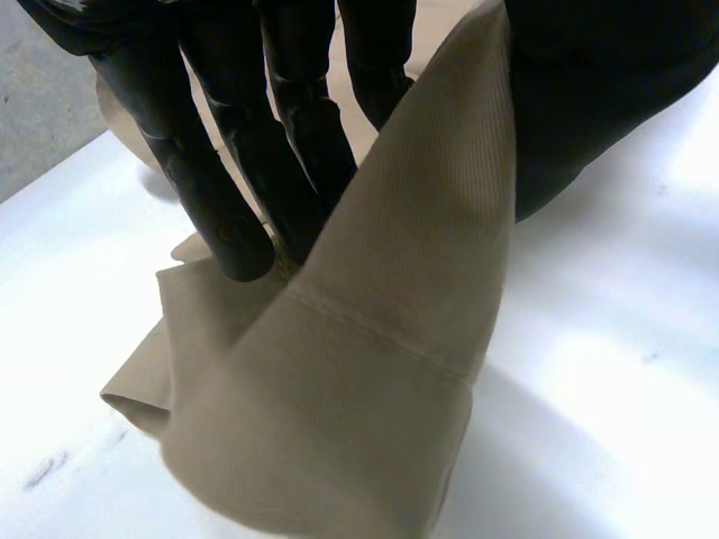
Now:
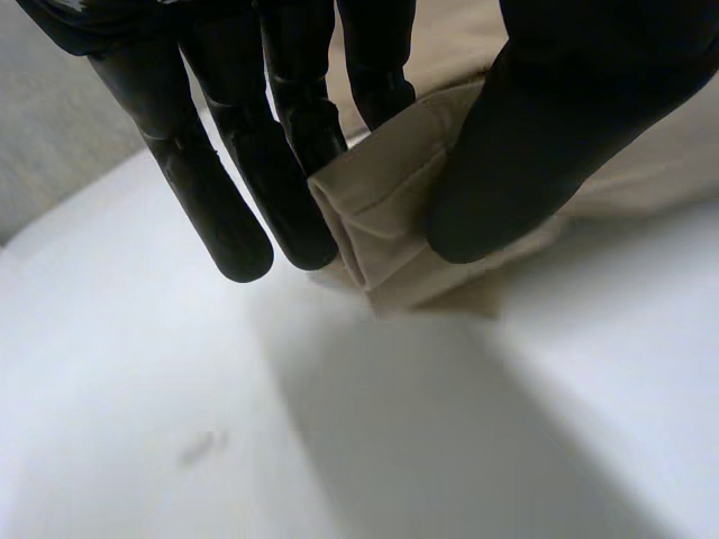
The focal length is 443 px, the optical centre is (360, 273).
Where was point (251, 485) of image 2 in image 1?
[83, 490]
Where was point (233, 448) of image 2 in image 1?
[70, 465]
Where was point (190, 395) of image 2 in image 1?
[37, 431]
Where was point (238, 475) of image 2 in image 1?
[74, 485]
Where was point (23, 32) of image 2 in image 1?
out of view
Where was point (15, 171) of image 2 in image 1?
out of view
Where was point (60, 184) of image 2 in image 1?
out of view
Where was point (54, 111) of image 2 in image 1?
out of view
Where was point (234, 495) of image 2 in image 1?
[69, 501]
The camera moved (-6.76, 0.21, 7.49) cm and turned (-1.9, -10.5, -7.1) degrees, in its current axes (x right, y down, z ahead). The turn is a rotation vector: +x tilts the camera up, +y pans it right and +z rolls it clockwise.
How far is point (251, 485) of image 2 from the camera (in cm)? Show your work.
Match in image 1: (83, 490)
Lens distortion: small
Corrected for the turn = (83, 490) rotated by (1.9, 10.5, 7.1) degrees = (168, 426)
Parallax in x = 168 − 251 = -83 px
Pixels from centre = 168 − 360 = -192 px
Depth = (focal length × move right − pixels from centre × move ahead) ÷ parallax = (443 × (-6.76) − (-192) × 7.49) ÷ (-83) = (-2994.68 − (-1438.08)) ÷ (-83) = -1556.6 ÷ (-83) = 18.8 cm
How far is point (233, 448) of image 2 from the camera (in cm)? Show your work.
Match in image 1: (70, 465)
Lens distortion: small
Corrected for the turn = (70, 465) rotated by (1.9, 10.5, 7.1) degrees = (159, 402)
Parallax in x = 159 − 233 = -74 px
Pixels from centre = 159 − 360 = -201 px
Depth = (focal length × move right − pixels from centre × move ahead) ÷ parallax = (443 × (-6.76) − (-201) × 7.49) ÷ (-74) = (-2994.68 − (-1505.49)) ÷ (-74) = -1489.19 ÷ (-74) = 20.1 cm
